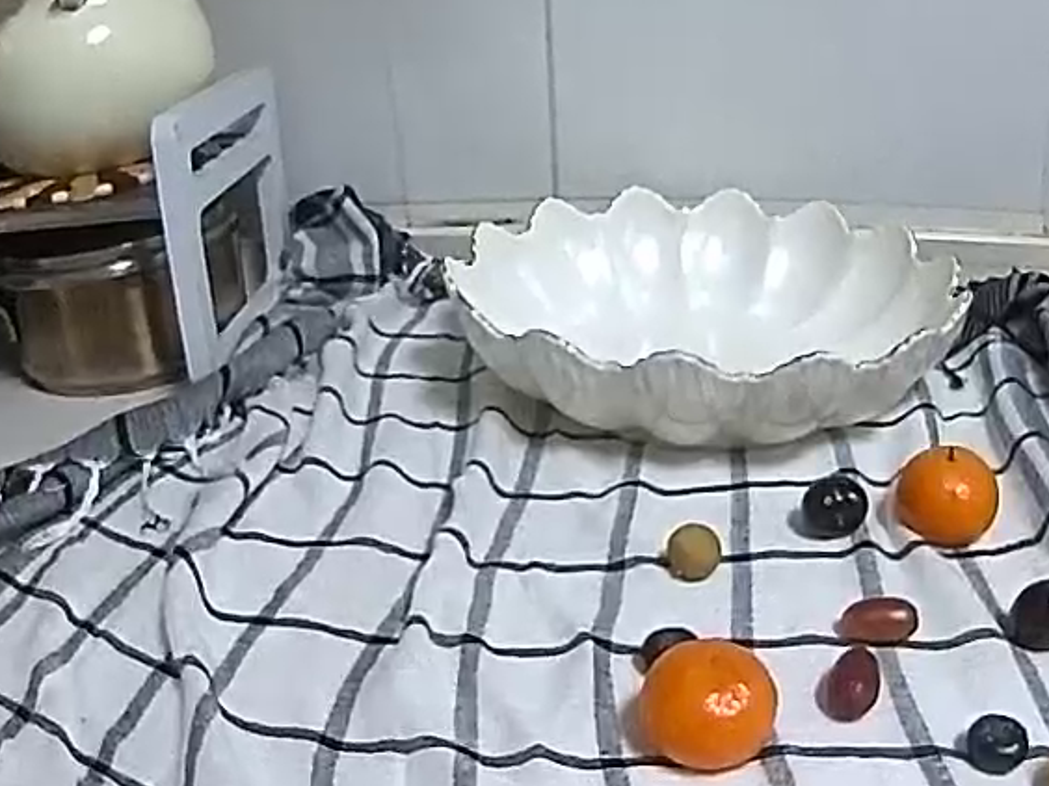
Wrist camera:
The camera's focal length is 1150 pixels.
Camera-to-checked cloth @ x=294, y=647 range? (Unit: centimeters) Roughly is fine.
I'd say 43 cm.
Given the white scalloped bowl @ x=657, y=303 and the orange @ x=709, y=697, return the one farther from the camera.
The white scalloped bowl is deeper.
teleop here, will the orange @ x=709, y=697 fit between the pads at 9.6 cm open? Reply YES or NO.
YES.
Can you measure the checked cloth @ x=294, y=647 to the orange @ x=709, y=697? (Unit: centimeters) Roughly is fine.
My estimate is 17 cm.
